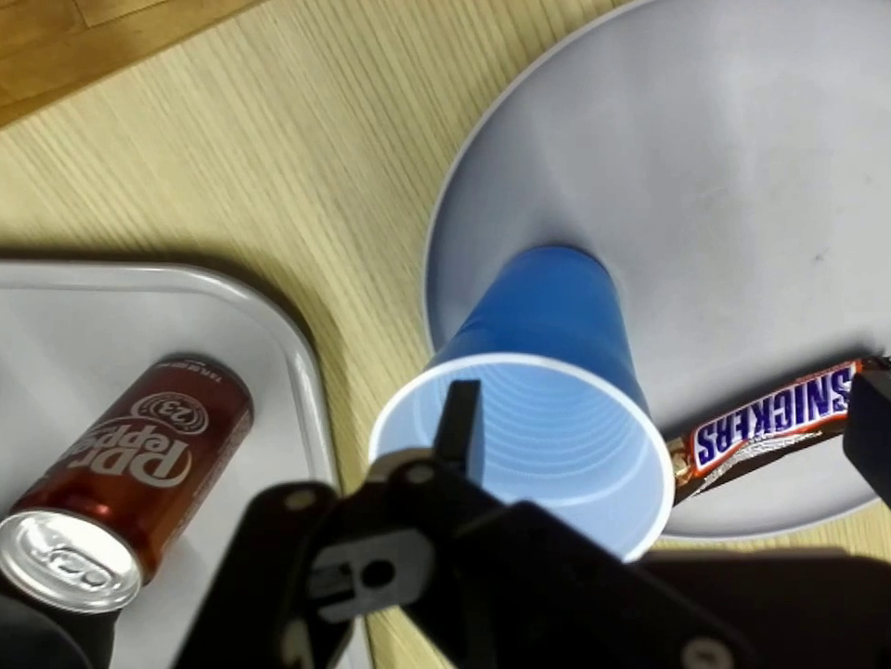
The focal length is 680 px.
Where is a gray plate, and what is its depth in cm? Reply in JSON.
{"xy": [785, 151], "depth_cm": 26.8}
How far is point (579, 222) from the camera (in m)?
0.29
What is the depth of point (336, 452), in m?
0.36
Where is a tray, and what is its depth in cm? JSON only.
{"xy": [55, 328], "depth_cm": 32.7}
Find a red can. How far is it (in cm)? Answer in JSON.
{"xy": [88, 531], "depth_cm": 24.6}
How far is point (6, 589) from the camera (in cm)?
33.5
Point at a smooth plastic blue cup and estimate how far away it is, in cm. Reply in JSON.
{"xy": [574, 452], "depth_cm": 26.6}
